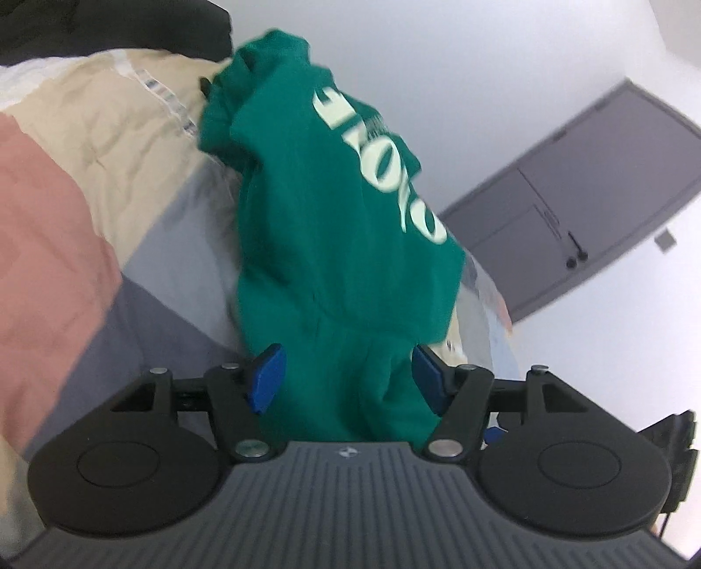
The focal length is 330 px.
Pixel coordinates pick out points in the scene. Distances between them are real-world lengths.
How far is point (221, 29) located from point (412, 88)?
1279mm

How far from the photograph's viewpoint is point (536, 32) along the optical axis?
1.189 meters

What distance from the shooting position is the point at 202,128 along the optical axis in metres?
0.360

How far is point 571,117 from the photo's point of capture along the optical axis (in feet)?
5.157

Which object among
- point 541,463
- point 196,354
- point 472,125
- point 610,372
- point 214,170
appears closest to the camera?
point 541,463

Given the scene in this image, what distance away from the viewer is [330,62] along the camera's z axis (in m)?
1.361

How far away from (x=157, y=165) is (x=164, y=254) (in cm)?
11.3

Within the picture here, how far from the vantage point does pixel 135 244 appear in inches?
9.29

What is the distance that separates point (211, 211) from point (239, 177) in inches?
3.35

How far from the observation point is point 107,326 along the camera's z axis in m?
0.187

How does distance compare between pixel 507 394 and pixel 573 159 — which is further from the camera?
pixel 573 159

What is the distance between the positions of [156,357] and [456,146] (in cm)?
189.0

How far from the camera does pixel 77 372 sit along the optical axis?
0.497 feet

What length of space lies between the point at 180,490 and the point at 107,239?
0.256m

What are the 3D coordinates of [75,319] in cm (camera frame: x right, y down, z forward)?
(-19.3, 2.8, 16.7)

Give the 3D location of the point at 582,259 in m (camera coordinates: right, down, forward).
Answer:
(1.107, -0.092, 1.330)

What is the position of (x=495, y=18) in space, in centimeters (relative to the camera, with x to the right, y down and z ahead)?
(71.4, -131.4, 116.2)

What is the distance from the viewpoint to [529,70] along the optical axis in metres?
1.370

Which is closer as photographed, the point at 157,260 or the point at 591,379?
the point at 157,260

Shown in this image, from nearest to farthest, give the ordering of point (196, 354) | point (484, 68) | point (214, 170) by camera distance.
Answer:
point (196, 354), point (214, 170), point (484, 68)

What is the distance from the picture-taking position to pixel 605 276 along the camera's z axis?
3.997 ft

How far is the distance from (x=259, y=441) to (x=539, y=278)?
5.514ft
